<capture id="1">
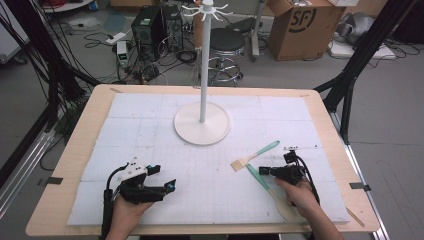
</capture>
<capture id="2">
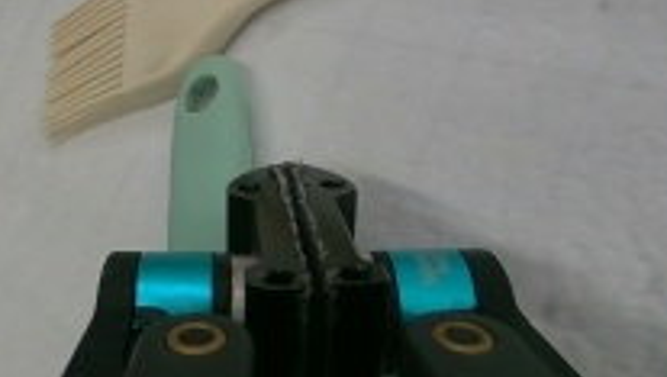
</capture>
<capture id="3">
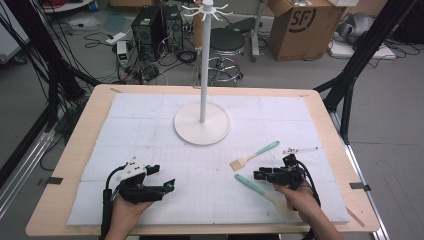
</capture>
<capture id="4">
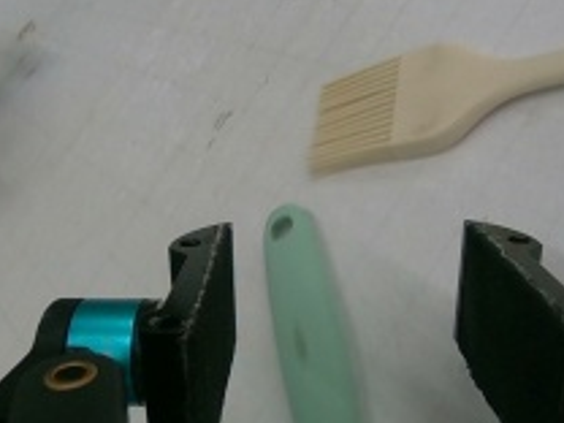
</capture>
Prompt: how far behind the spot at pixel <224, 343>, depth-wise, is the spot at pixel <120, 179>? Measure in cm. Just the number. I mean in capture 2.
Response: 7.5

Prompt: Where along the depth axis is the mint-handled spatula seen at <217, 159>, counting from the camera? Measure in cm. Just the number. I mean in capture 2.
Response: 11.0

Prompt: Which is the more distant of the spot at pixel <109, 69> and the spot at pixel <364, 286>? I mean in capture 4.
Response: spot at pixel <109, 69>

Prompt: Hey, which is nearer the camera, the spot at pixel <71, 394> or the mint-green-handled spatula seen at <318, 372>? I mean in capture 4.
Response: spot at pixel <71, 394>

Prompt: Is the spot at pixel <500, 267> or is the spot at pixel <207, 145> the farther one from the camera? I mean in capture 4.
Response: spot at pixel <207, 145>

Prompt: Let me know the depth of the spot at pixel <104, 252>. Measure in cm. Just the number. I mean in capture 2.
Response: 13.4

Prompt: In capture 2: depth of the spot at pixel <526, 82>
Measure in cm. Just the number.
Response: 10.5

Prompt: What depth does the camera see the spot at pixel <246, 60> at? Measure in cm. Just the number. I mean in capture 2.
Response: 13.3

